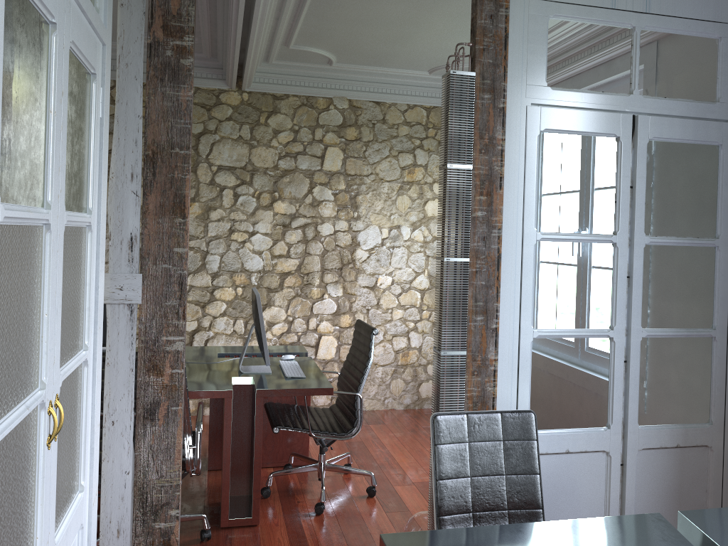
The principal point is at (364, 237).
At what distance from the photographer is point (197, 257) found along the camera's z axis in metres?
5.32

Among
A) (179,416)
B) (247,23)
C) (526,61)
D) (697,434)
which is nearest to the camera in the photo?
(179,416)

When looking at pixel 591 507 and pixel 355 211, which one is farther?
pixel 355 211

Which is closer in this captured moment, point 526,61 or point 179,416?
point 179,416

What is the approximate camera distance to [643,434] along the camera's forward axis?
9.55ft

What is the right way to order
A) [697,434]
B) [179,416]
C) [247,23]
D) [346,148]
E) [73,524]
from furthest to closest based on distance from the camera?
[346,148] > [247,23] > [697,434] > [179,416] > [73,524]

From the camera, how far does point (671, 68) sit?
11.8 ft

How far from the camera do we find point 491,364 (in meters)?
2.73

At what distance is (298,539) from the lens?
10.6ft

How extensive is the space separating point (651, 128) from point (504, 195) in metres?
0.80

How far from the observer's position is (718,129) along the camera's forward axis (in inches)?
117

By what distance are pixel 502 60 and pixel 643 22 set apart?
73cm

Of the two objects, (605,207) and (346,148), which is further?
(346,148)

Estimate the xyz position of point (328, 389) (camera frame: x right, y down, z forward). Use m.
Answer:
(-0.19, 0.83, 3.45)

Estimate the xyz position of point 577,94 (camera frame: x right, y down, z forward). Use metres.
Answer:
(0.95, -0.64, 2.81)

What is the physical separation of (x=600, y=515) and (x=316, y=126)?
3.78 metres

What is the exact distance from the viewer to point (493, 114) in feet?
8.91

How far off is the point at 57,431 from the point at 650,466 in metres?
2.57

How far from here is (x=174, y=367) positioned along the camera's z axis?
252cm

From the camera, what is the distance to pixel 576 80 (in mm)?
4534

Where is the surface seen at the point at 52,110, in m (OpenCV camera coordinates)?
(-0.76, -0.31, 1.53)

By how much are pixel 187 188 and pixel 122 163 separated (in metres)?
0.26

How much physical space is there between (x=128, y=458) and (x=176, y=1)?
1.82 metres
